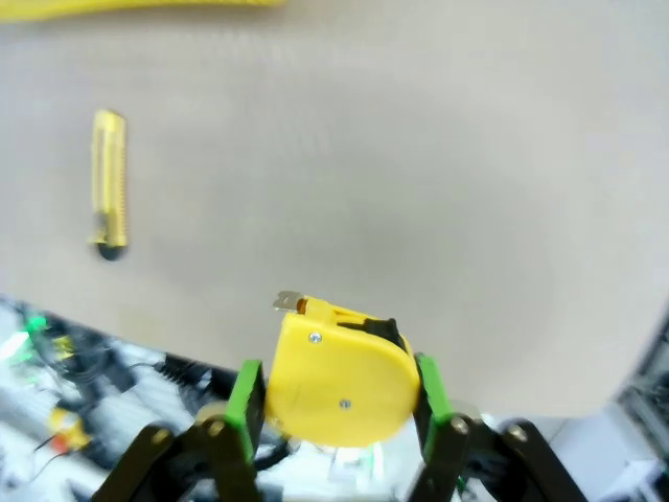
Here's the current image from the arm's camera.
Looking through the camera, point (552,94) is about 263 mm away.
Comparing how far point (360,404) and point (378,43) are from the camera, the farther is point (378,43).
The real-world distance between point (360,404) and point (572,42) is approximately 330 mm.
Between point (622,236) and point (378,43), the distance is 298 mm.
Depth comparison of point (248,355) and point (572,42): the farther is point (248,355).
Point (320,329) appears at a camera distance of 120 mm.
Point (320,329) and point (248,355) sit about 279 mm from each other.
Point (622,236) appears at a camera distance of 307 mm.
